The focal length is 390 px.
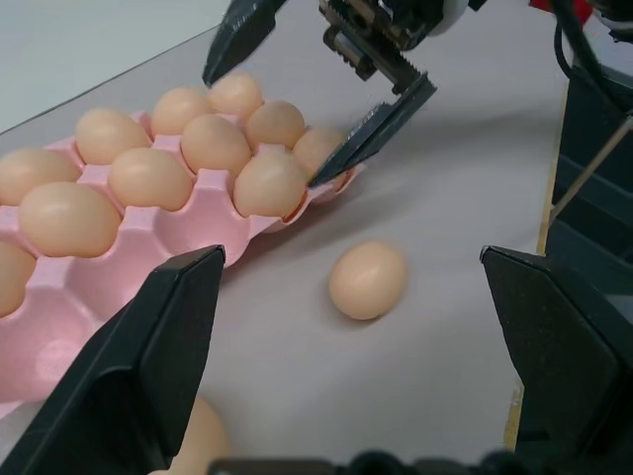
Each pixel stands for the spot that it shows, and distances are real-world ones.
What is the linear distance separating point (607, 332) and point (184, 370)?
0.074 metres

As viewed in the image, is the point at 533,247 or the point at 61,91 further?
the point at 61,91

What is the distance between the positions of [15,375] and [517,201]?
0.319m

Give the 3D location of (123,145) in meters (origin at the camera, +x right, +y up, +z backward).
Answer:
(-0.116, 0.056, -0.231)

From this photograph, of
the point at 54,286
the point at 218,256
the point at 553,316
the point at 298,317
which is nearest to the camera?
the point at 553,316

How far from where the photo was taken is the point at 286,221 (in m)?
0.226

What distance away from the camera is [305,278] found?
8.93 inches

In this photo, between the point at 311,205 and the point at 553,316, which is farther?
the point at 311,205

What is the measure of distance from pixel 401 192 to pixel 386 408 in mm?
155

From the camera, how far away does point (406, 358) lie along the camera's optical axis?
0.200 meters

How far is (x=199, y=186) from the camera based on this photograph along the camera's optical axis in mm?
215

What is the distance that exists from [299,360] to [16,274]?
0.450 feet

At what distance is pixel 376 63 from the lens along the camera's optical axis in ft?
0.679

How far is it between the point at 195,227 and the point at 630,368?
200mm

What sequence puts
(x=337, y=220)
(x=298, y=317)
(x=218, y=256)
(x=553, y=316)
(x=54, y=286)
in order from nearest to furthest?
(x=553, y=316), (x=218, y=256), (x=54, y=286), (x=298, y=317), (x=337, y=220)

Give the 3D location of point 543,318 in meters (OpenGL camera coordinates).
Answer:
(0.045, -0.016, -0.077)

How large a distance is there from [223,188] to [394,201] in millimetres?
123

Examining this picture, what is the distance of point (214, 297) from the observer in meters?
0.092

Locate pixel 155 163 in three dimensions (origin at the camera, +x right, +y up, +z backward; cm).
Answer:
(-8.7, 4.0, -20.8)

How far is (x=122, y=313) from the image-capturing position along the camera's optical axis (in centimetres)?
7.1

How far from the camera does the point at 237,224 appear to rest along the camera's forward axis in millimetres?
219

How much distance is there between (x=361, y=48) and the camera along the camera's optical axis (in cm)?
20.8

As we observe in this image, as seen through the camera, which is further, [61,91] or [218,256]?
[61,91]
